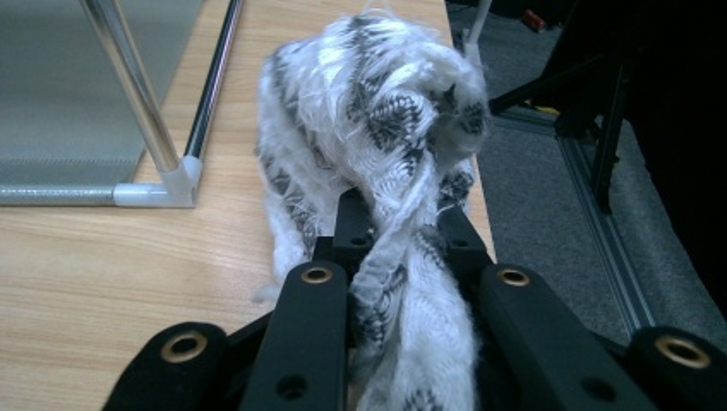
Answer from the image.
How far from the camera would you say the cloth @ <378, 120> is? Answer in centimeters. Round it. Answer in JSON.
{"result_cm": 9}

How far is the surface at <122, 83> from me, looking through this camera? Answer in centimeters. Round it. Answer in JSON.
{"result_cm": 13}

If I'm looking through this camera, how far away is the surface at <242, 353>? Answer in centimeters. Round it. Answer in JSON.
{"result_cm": 7}

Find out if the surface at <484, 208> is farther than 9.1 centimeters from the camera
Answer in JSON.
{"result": true}

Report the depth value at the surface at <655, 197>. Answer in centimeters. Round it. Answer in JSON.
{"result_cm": 111}

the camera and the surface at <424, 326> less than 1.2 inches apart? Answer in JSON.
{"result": false}

